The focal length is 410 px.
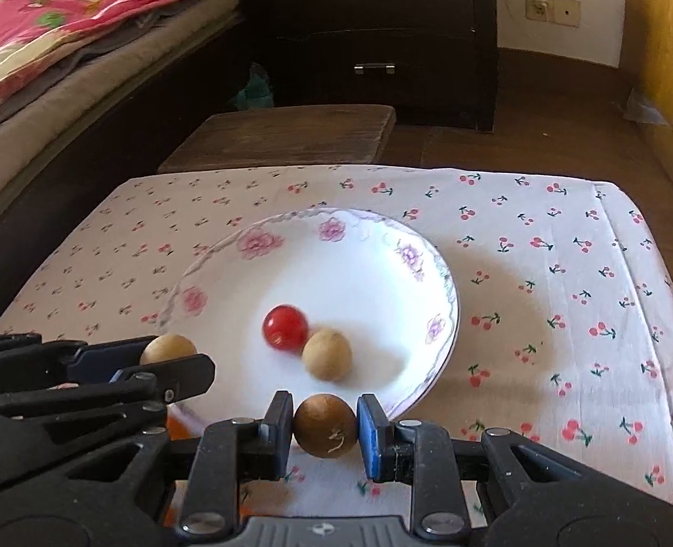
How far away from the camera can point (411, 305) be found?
0.805ft

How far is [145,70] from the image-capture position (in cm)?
55.2

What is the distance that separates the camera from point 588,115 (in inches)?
36.81

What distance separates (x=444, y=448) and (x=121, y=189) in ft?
1.629

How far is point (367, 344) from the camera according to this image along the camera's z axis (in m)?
0.238

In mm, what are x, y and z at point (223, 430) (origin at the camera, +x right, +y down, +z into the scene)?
(-26, 37, 88)

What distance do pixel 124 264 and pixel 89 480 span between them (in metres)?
0.323

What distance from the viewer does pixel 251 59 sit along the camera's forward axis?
0.844 meters

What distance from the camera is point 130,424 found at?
0.324 ft

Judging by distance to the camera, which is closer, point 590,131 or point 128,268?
point 128,268

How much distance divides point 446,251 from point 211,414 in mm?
197

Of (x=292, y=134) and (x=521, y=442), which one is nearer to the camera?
(x=521, y=442)

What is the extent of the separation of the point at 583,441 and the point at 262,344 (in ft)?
0.653

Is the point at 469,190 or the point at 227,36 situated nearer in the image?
the point at 469,190

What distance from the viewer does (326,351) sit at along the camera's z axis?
21.3cm

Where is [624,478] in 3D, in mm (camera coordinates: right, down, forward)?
(153, 102, 153)

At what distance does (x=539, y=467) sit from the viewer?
0.235ft

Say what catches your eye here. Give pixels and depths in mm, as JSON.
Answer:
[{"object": "red cherry tomato", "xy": [285, 326], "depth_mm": 232}, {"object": "tan longan", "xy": [327, 353], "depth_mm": 212}, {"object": "white floral plate", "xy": [374, 245], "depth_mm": 280}, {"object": "darker brown longan", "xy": [325, 424], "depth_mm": 124}]
